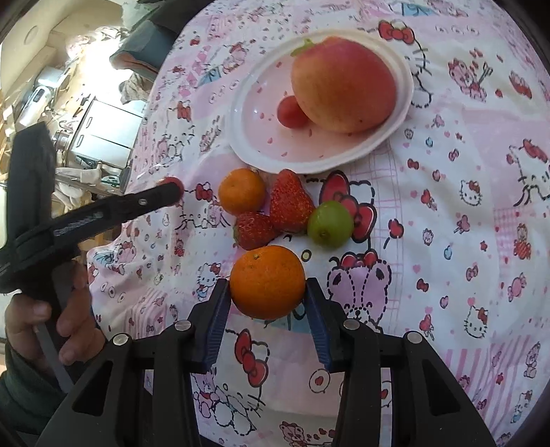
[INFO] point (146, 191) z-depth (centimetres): 14.7
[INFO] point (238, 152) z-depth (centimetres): 20.1
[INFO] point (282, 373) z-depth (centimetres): 13.3
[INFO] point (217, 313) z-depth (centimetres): 8.4
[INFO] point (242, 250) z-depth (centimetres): 19.1
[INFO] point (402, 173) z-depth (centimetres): 13.2
